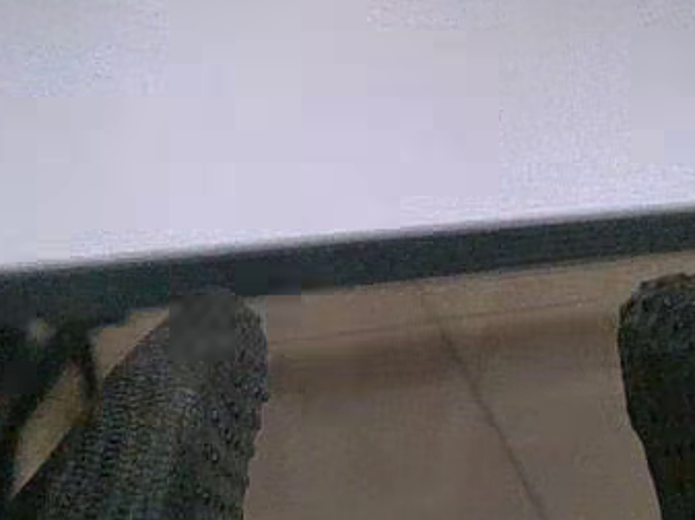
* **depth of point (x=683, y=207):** 23.7 cm.
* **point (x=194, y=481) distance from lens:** 7.2 cm.
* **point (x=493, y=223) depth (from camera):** 22.5 cm.
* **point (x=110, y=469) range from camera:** 6.6 cm.
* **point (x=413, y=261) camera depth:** 22.7 cm.
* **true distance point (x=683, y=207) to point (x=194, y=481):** 20.0 cm.
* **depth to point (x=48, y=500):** 6.5 cm.
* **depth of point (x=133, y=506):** 6.4 cm.
